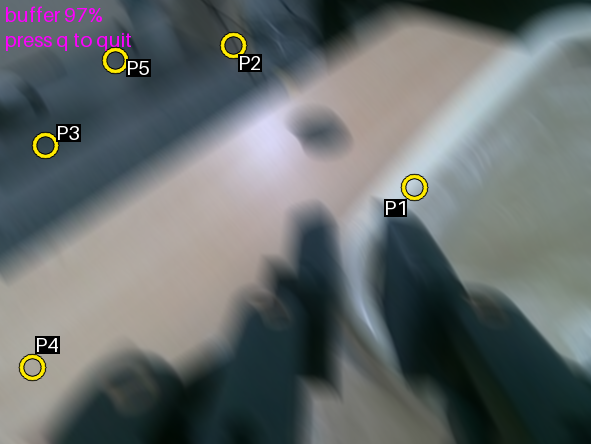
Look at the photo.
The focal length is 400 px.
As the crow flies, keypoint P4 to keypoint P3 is 1.44 meters.
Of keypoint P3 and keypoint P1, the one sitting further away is keypoint P3.
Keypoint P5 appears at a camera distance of 1.80 meters.
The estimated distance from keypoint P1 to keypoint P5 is 2.01 meters.
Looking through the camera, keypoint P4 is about 0.27 meters away.
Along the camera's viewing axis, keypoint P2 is 1.55 meters out.
